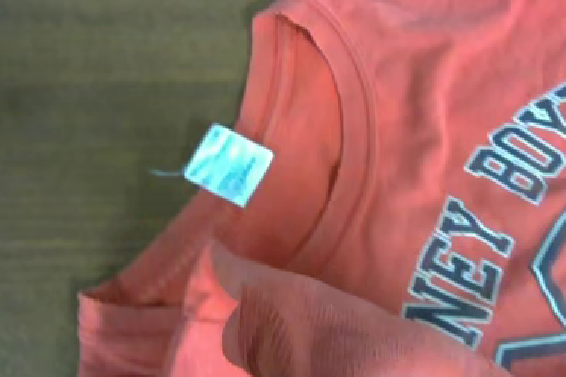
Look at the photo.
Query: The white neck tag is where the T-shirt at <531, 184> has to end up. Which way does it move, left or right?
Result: Left
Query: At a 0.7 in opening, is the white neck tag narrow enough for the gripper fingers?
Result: No
